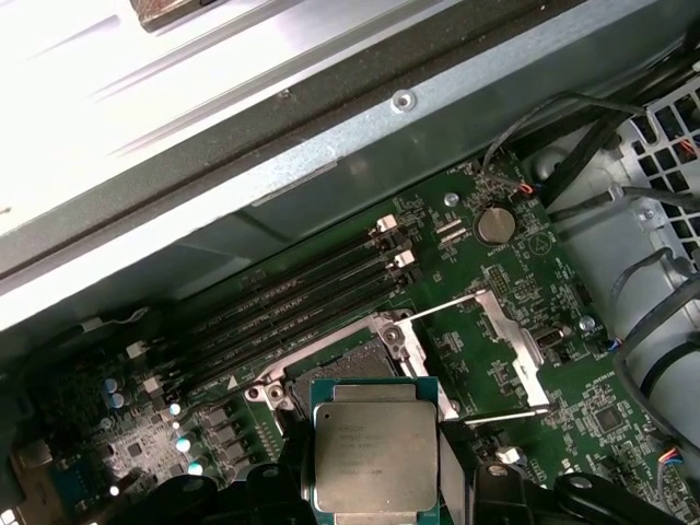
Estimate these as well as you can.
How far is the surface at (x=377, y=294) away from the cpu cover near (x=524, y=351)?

~3.2 inches

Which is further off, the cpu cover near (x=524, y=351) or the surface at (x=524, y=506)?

The cpu cover near (x=524, y=351)

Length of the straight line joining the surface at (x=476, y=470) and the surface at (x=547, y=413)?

~5.8 inches

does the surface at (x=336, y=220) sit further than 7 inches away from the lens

Yes

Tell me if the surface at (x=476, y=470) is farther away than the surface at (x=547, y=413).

No

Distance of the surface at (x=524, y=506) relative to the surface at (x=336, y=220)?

~6.7 inches

